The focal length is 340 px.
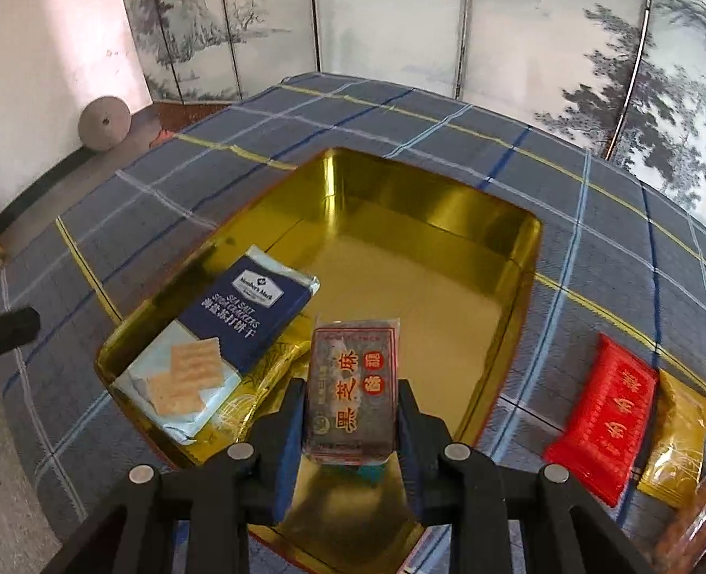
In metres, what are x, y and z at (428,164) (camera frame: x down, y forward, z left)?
(-0.131, 0.335, -0.081)

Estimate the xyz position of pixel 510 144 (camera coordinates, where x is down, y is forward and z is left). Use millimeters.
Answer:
(-191, 382, -210)

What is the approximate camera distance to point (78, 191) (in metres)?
1.659

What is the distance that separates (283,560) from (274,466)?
10.1 centimetres

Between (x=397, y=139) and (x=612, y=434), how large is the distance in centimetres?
36.8

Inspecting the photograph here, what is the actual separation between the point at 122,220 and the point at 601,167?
628 mm

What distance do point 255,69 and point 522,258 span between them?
55.85 inches

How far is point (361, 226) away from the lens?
266 mm

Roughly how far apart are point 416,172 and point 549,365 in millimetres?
165

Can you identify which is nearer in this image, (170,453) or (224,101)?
(170,453)

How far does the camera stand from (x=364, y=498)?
5.57 inches

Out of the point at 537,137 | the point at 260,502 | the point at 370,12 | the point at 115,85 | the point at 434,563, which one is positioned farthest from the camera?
the point at 115,85

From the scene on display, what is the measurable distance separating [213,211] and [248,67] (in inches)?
50.91

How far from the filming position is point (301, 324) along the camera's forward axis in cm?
18.9

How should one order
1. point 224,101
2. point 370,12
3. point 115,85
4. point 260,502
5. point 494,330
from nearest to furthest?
point 260,502
point 494,330
point 370,12
point 224,101
point 115,85

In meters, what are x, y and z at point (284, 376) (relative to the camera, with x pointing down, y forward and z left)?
(0.047, 0.169, 0.036)

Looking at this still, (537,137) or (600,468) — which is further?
(537,137)

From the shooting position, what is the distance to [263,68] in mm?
1146

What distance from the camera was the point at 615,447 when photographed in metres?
0.132

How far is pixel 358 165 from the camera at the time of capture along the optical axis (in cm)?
25.7

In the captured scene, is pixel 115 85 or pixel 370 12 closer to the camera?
pixel 370 12

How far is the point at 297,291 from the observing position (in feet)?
0.591

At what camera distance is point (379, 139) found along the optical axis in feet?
1.225
